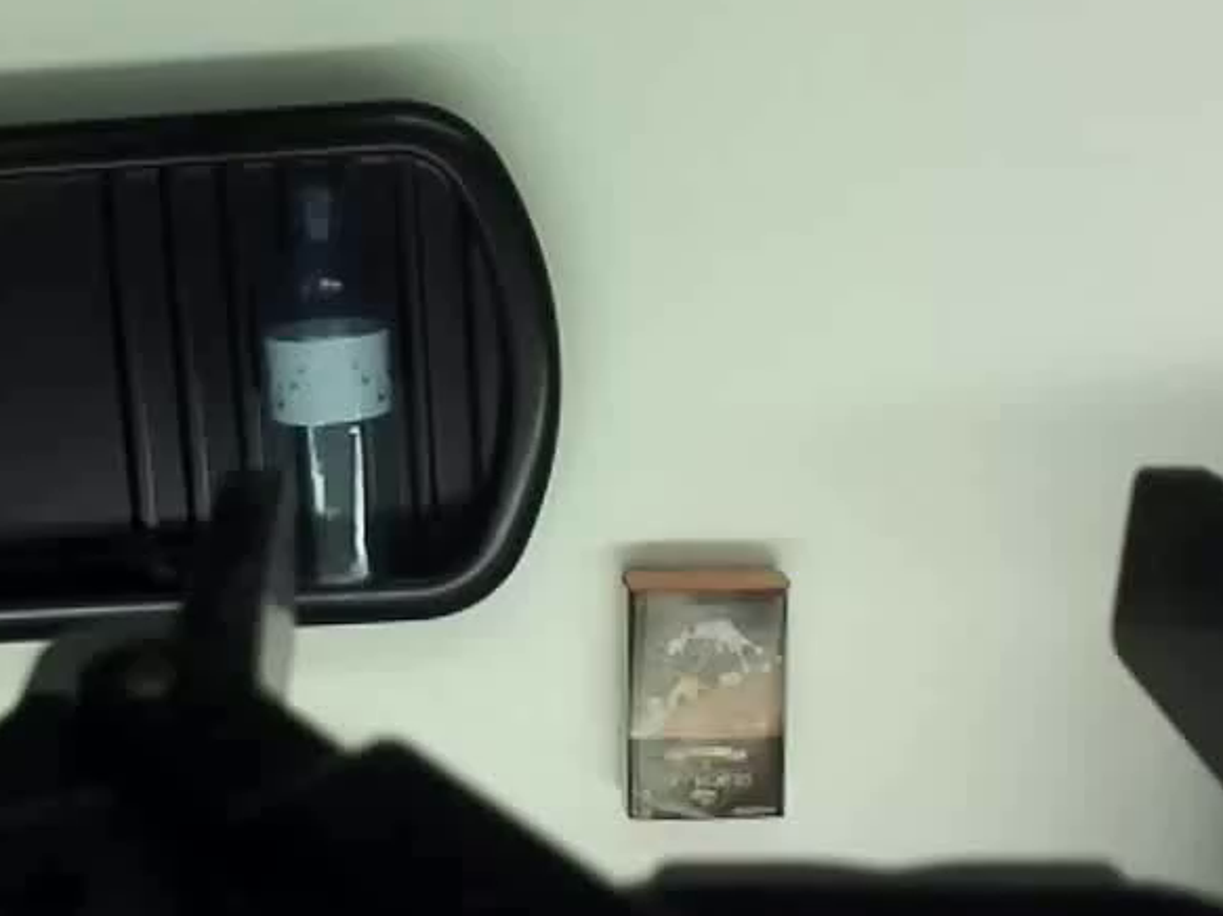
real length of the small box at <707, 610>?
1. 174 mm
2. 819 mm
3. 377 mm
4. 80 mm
4
